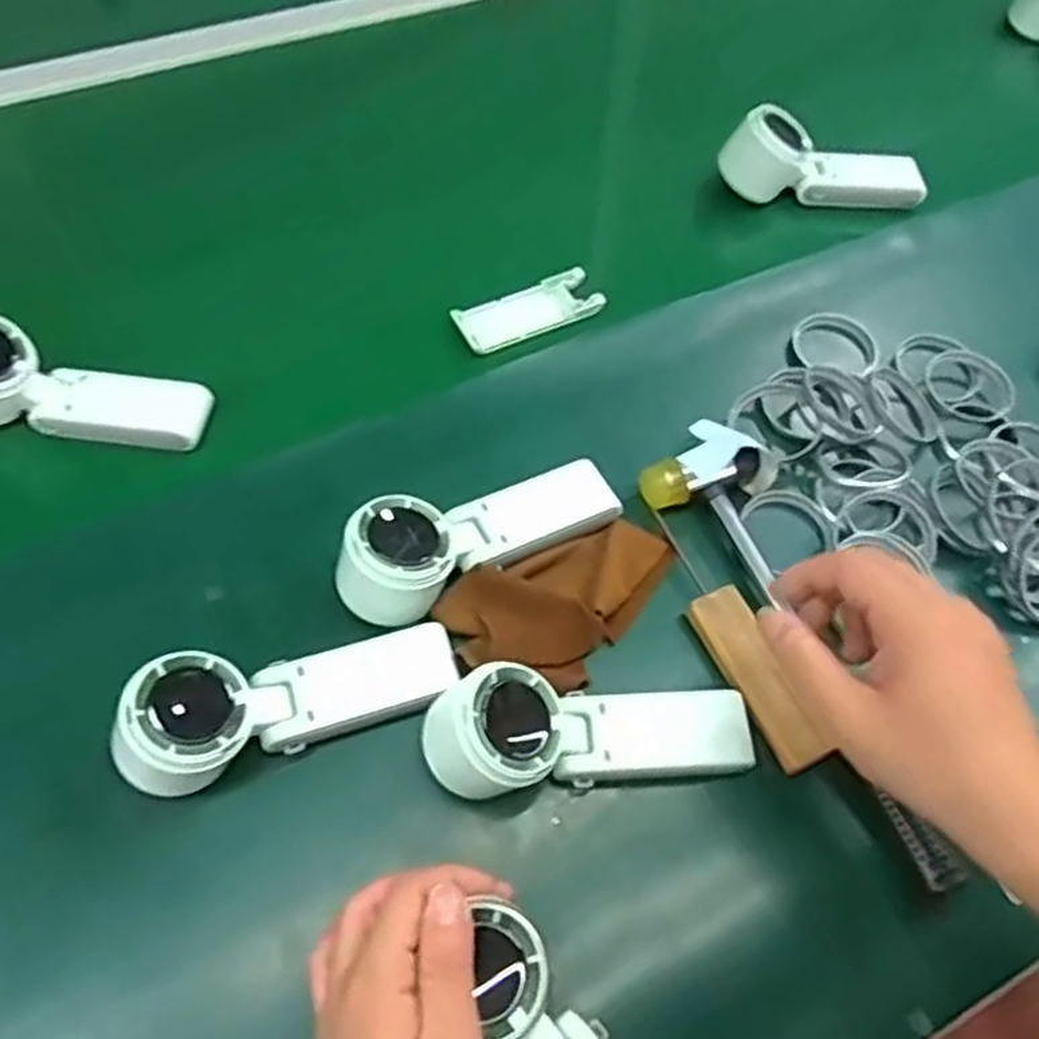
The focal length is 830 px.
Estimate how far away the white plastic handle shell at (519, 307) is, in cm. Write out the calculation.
Endpoints: (464, 341), (602, 293)
Real size ≈ 10.4 cm
Size in pixels = √((602 - 464)² + (341 - 293)²) = 146 px
Depth = focal length × real size / size in pixels = 830 × 10.4 / 146 = 59.1 cm
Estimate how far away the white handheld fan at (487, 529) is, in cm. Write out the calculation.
Endpoints: (336, 592), (592, 462)
Real size ≈ 16.0 cm
Size in pixels = √((592 - 336)² + (592 - 462)²) = 287 px
Depth = focal length × real size / size in pixels = 830 × 16.0 / 287 = 46.3 cm
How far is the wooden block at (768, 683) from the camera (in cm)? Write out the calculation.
Endpoints: (706, 593), (813, 765)
Real size ≈ 11.2 cm
Size in pixels = √((813 - 706)² + (765 - 593)²) = 203 px
Depth = focal length × real size / size in pixels = 830 × 11.2 / 203 = 45.8 cm
